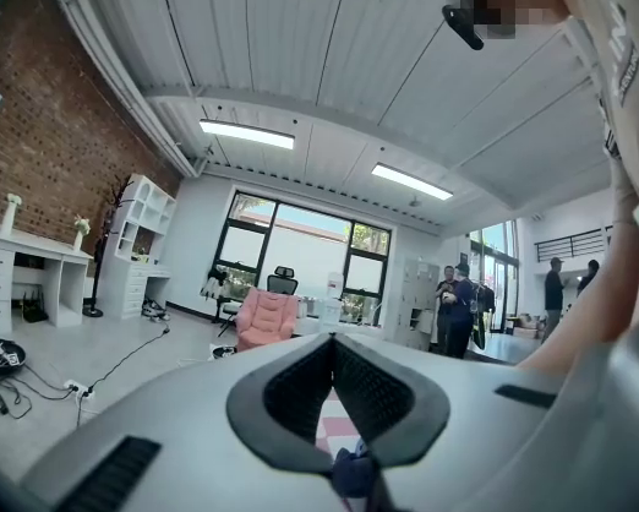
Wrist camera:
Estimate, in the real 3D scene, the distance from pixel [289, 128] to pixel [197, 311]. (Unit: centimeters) Roughly 347.3 cm
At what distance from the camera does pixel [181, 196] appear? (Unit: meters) Roughly 3.214 m
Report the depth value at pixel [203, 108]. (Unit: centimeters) Roughly 186.3 cm
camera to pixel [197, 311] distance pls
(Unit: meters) Roughly 3.107 m
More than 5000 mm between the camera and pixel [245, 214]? No
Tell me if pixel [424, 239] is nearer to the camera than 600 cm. Yes
